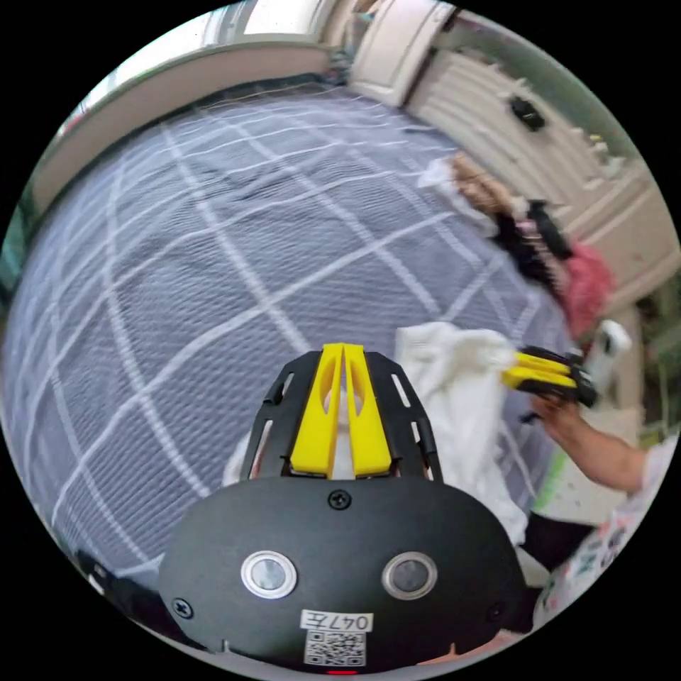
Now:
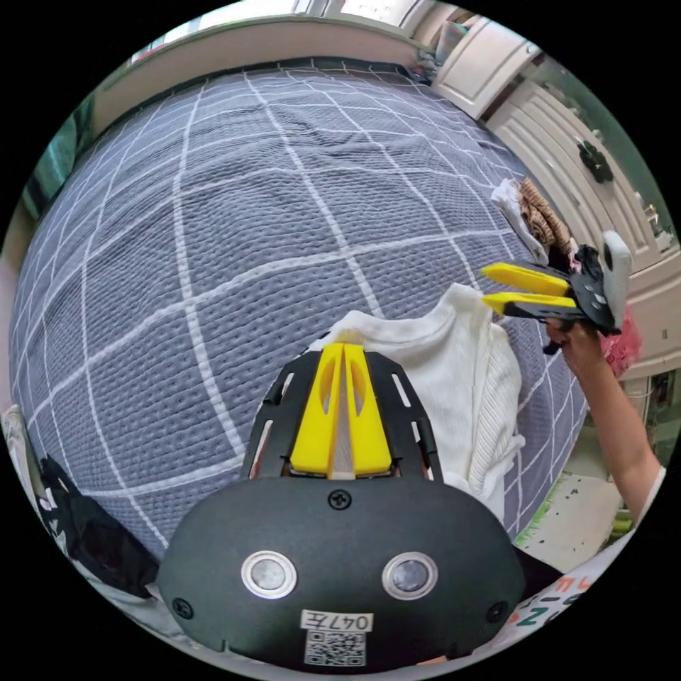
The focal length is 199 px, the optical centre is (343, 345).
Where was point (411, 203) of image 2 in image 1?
[331, 223]
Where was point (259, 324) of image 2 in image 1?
[200, 401]
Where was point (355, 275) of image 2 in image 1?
[279, 324]
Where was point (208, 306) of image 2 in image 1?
[157, 393]
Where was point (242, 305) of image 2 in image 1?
[184, 386]
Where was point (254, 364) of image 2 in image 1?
[207, 437]
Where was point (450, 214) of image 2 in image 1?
[375, 221]
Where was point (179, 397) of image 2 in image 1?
[158, 478]
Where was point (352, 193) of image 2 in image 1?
[267, 234]
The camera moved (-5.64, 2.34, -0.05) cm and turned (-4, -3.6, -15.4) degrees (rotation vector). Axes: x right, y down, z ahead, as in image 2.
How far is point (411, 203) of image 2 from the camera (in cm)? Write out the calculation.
Same point in image 1: (331, 223)
Lens distortion: too large to triangulate
Depth: about 24.4 cm
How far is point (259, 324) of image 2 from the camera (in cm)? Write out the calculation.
Same point in image 1: (200, 401)
Lens distortion: too large to triangulate
Depth: about 16.5 cm
